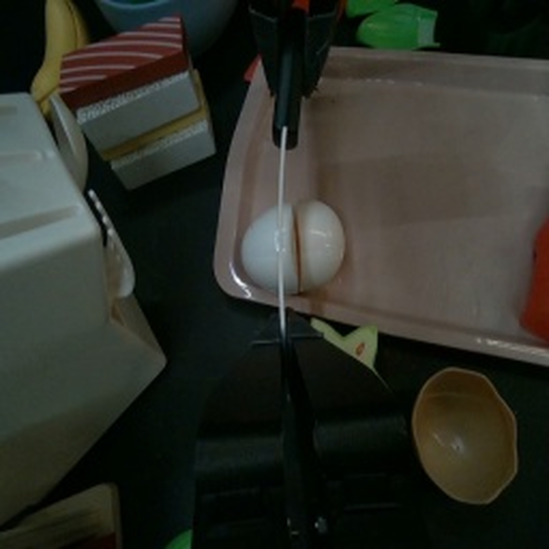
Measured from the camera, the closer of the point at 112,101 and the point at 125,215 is the point at 112,101.
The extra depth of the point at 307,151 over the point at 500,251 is 3 centimetres.
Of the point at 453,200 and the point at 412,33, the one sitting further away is the point at 412,33.
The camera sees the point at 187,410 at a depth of 18 centimetres.
